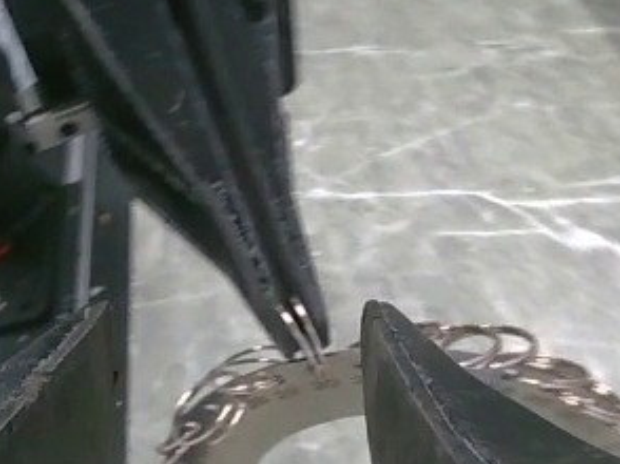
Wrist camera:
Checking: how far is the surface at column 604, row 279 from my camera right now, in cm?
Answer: 43.4 cm.
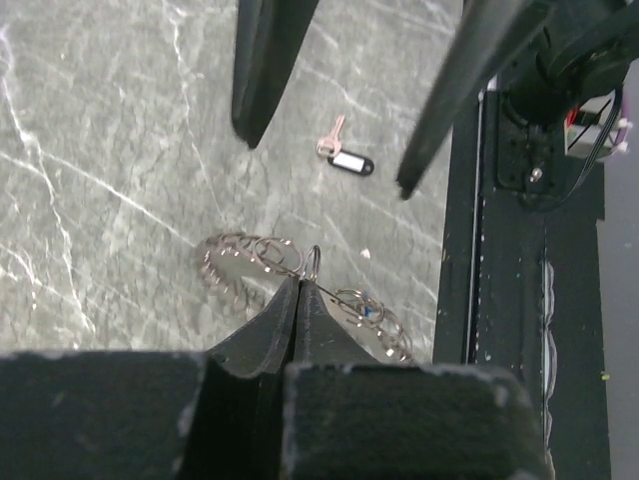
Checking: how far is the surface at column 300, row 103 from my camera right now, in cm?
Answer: 41.8 cm.
